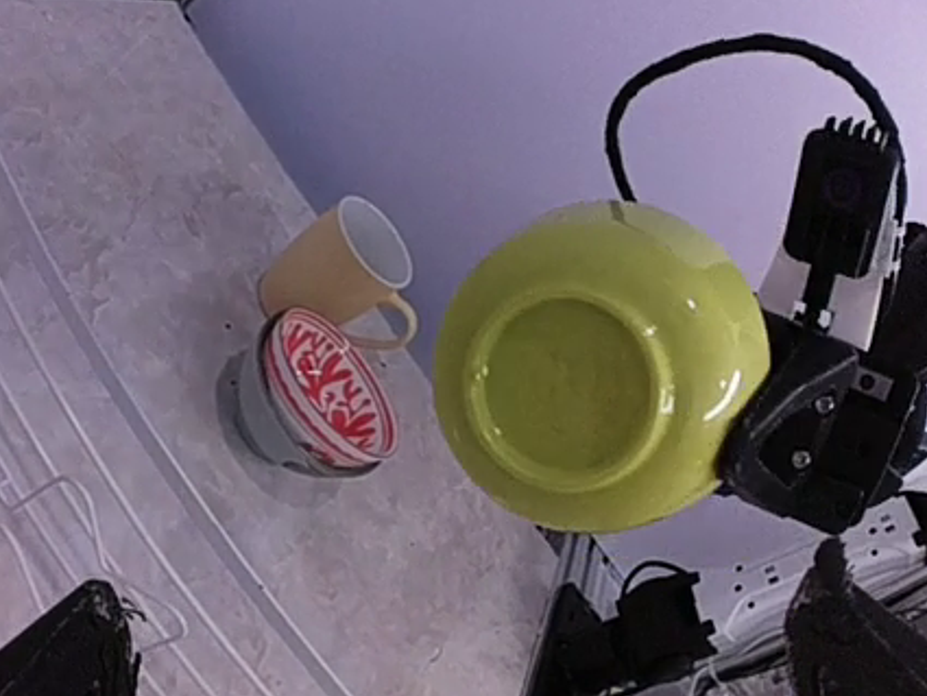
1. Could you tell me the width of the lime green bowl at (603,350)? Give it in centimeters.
8.7 centimeters
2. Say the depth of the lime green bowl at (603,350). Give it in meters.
0.203 meters
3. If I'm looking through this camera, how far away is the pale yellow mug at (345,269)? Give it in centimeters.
55.1 centimeters
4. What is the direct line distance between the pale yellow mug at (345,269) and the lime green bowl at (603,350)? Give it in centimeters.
36.6 centimeters
